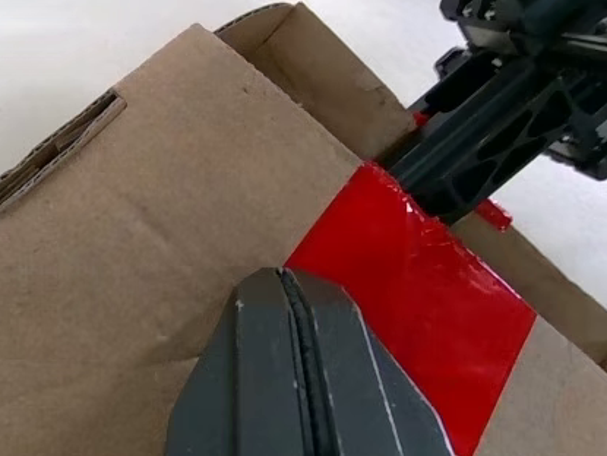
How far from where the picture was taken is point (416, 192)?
0.452ft

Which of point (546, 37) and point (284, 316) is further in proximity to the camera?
point (546, 37)

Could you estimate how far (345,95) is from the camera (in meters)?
0.146

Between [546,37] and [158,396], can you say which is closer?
[158,396]

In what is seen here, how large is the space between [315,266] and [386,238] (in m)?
0.016

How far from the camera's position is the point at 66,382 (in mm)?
83

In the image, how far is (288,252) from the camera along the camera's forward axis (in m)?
0.106

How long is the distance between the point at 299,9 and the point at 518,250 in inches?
3.45

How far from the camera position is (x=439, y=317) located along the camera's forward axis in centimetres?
10.9

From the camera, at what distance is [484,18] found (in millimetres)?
144

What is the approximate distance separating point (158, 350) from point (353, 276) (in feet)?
0.124

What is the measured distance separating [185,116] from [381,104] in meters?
0.057

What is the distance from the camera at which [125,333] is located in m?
0.089

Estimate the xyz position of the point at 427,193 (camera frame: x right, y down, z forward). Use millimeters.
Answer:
(29, -8, 139)

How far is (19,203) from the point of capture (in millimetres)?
87

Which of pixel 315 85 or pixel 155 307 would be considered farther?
pixel 315 85

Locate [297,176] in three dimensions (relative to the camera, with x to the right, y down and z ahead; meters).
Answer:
(-0.001, -0.010, 0.113)

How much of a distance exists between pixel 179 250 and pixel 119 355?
21 millimetres

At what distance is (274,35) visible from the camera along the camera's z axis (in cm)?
14.9

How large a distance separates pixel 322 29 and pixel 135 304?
0.289 feet

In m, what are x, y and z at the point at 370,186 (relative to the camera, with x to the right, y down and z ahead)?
(0.013, -0.008, 0.116)
